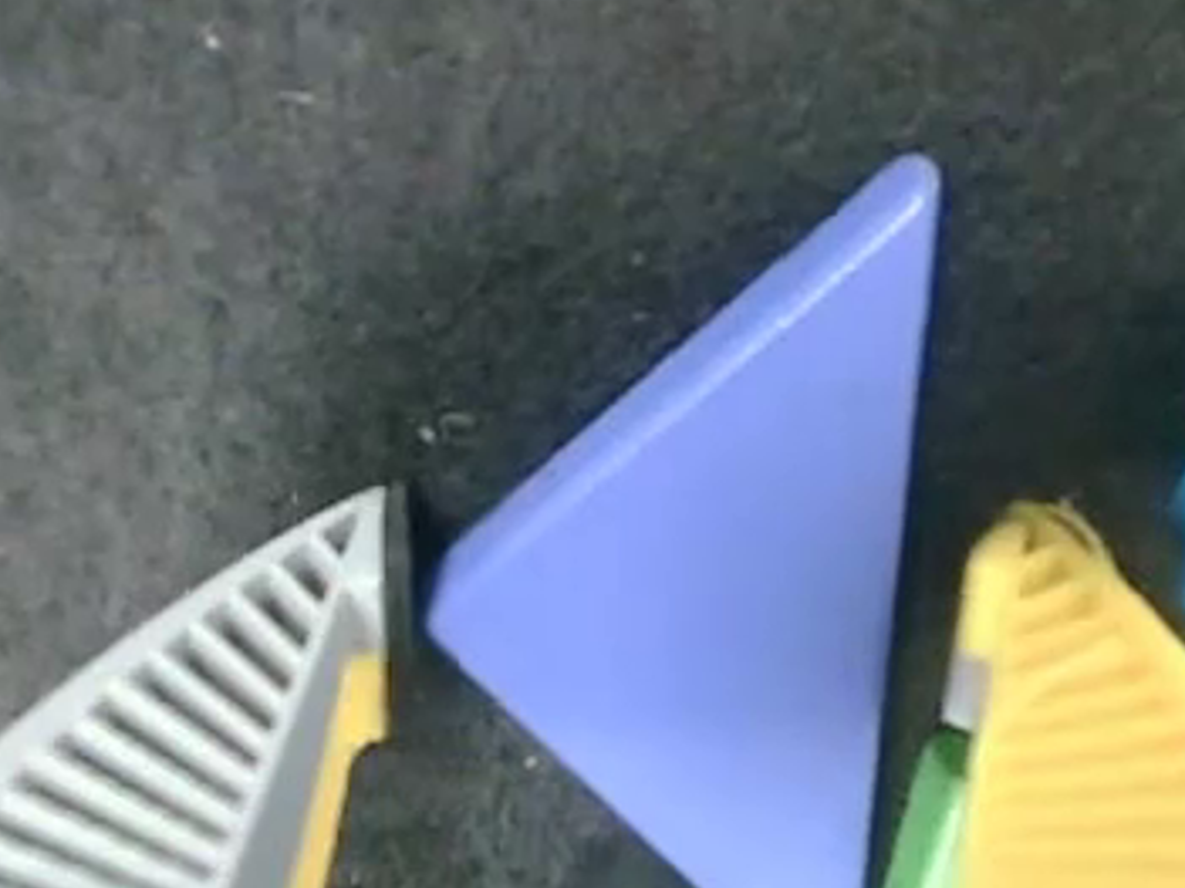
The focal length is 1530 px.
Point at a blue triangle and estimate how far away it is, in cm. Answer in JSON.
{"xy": [673, 602], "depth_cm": 10.6}
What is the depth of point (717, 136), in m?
0.105
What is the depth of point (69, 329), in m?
0.109
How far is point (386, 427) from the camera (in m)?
0.111
